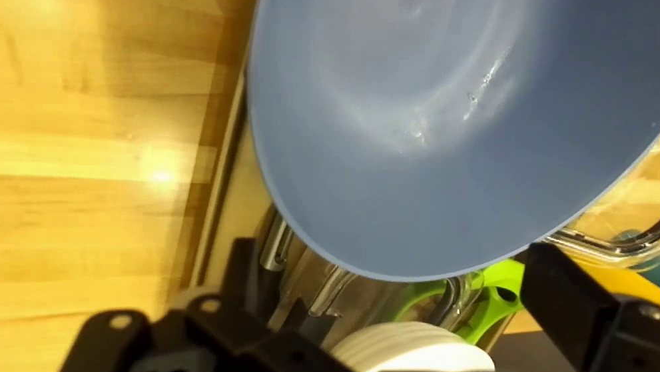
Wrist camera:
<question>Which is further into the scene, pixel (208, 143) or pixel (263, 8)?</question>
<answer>pixel (208, 143)</answer>
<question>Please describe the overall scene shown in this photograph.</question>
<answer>The photograph is a close view from above of a large blue bowl with several other items partly hidden beneath and beside it, including white dishware, a bright green plastic item and some shiny metallic pieces. A light wooden surface with a bright reflection fills the left side. Dark gripper parts are visible along the lower edge.</answer>
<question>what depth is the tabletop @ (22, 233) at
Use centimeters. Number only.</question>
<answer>30.1</answer>
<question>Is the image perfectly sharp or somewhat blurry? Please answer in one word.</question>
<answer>Blurry</answer>
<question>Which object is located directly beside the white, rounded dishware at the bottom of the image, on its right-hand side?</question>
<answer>A bright green plastic item is next to the white dishware.</answer>
